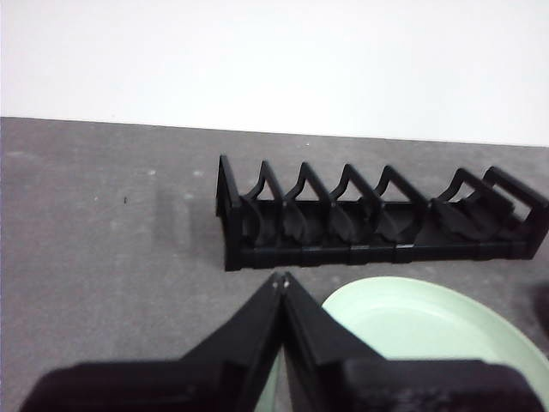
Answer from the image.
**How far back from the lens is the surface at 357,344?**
Approximately 8.4 centimeters.

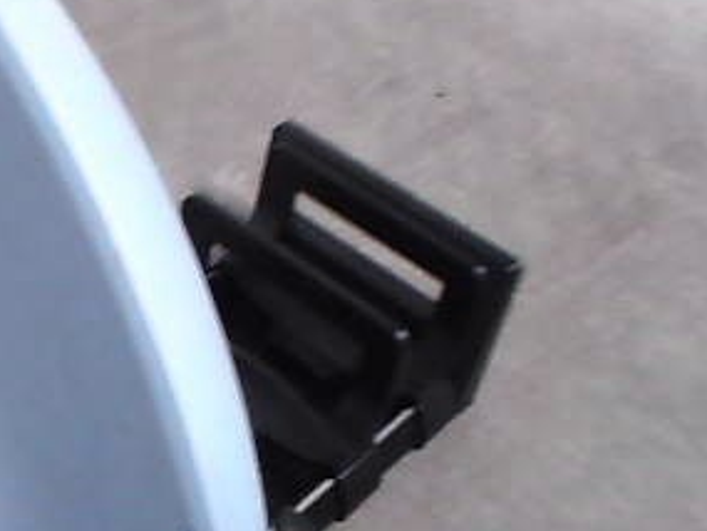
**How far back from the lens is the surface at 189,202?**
Approximately 42.6 centimeters.

